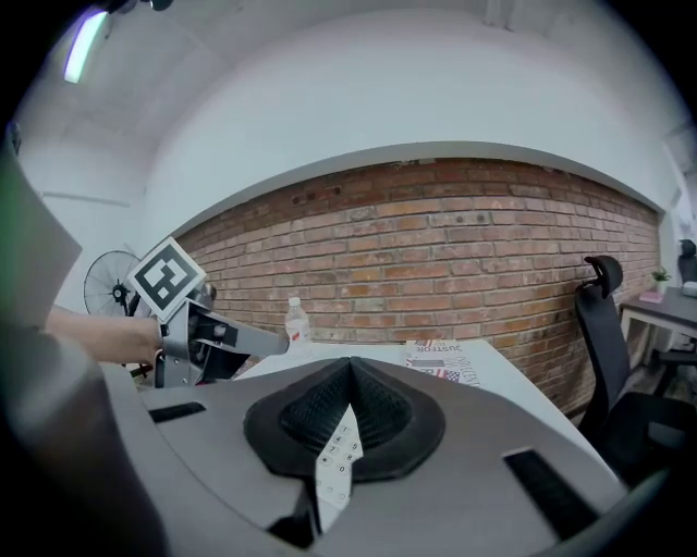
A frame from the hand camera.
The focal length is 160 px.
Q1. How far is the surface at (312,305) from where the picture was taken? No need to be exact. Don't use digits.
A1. Six hundred eighty-four millimetres

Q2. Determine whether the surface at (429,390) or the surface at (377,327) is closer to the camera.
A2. The surface at (429,390)

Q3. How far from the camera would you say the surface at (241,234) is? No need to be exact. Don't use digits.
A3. Seven hundred seventy-seven millimetres

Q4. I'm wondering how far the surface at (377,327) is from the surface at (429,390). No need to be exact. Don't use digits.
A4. Five hundred seventy-three millimetres

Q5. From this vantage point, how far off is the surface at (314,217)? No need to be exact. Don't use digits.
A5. Six hundred sixty-one millimetres

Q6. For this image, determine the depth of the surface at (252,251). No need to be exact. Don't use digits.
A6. Seven hundred sixty millimetres

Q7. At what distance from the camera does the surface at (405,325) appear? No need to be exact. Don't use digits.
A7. Five hundred eighty-eight millimetres

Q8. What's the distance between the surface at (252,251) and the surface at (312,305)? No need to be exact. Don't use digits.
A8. Four hundred twenty-five millimetres

